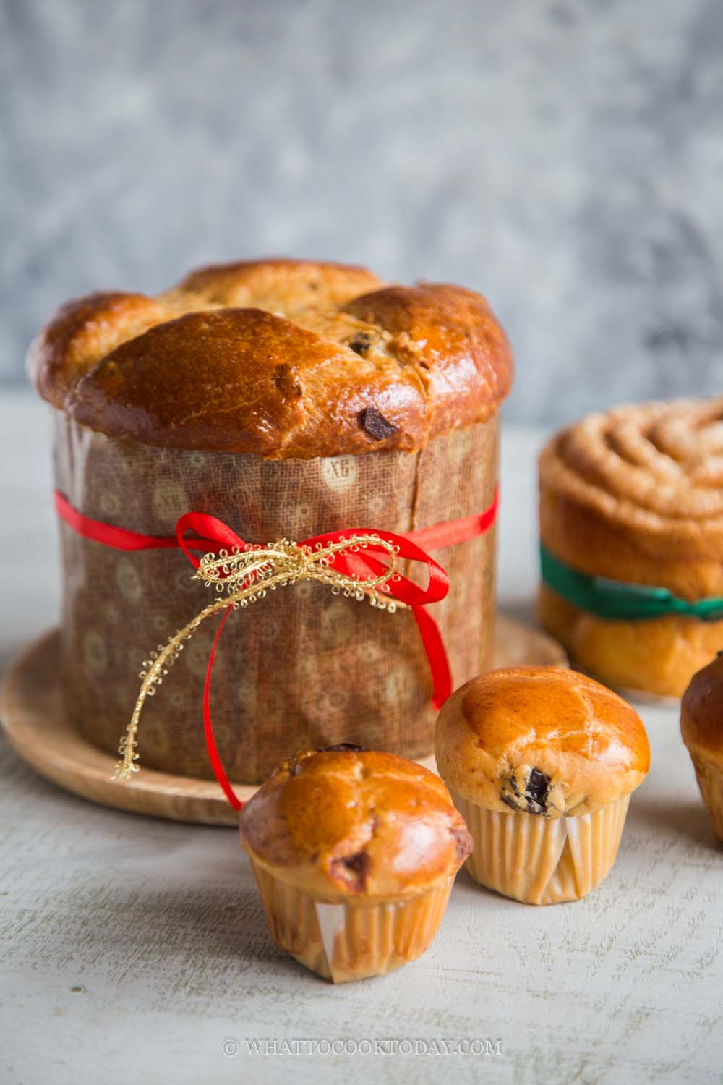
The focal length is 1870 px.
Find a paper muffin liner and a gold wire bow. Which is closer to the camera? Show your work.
Paper muffin liner: pixel (349, 928), depth ~ 49.9 cm
Gold wire bow: pixel (255, 586), depth ~ 55.5 cm
Depths: 49.9 < 55.5
Answer: paper muffin liner
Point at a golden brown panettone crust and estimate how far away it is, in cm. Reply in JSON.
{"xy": [275, 362], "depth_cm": 55.4}
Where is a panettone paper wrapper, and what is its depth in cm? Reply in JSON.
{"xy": [277, 634], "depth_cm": 57.2}
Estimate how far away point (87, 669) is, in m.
0.607
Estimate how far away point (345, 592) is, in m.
0.571
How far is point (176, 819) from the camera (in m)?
0.587
